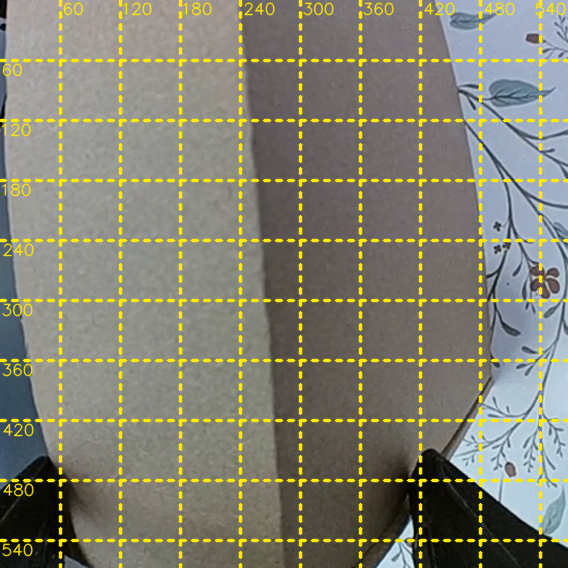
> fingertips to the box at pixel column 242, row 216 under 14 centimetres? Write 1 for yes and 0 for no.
1
